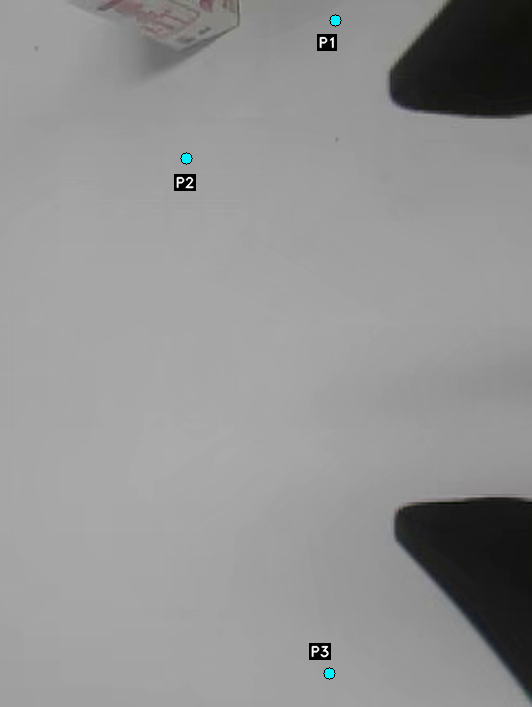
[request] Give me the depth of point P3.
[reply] 0.435 meters
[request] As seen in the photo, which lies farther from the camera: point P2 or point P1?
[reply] Point P2
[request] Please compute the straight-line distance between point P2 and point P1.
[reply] 0.125 meters
